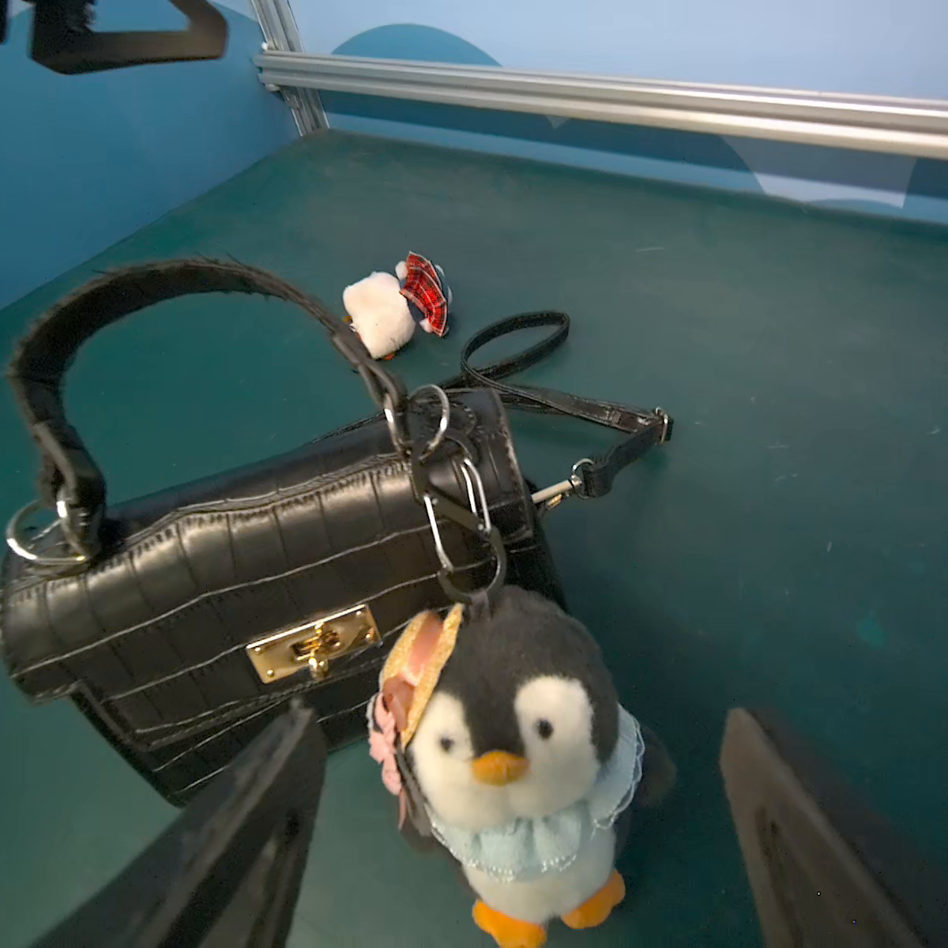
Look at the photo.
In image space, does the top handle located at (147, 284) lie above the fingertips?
yes

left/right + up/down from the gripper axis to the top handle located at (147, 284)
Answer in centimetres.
11.3 cm to the left and 5.9 cm up

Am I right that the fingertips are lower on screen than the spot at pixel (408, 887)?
no

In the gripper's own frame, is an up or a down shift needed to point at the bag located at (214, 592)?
down

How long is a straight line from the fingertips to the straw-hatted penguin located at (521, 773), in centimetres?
5.8 cm

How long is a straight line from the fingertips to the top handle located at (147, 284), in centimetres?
16.5 cm

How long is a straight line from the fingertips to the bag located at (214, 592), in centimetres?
12.5 cm

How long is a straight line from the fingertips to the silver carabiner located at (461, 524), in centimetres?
8.5 cm

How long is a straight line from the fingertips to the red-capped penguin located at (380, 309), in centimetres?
36.9 cm

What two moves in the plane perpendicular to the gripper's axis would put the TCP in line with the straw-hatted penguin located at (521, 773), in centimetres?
0.3 cm to the right and 4.9 cm down

